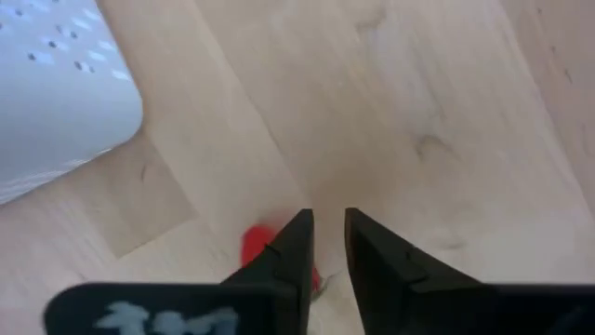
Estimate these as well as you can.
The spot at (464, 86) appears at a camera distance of 4.6 inches.
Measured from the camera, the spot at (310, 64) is 4.8 inches away.
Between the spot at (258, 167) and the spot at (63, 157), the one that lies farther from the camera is the spot at (258, 167).
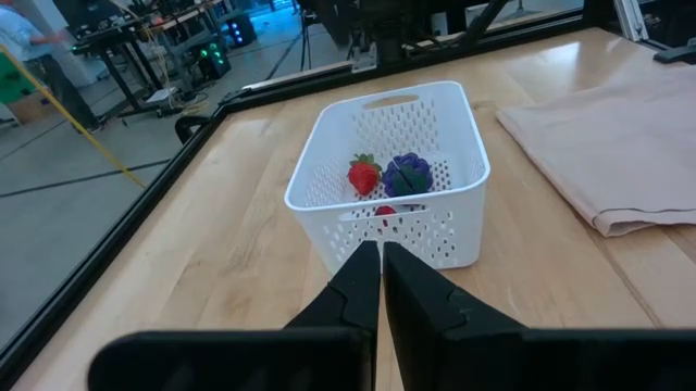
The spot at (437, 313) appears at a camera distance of 2.5 inches.
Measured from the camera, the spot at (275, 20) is 193.5 inches away.
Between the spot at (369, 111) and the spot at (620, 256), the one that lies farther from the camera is the spot at (369, 111).
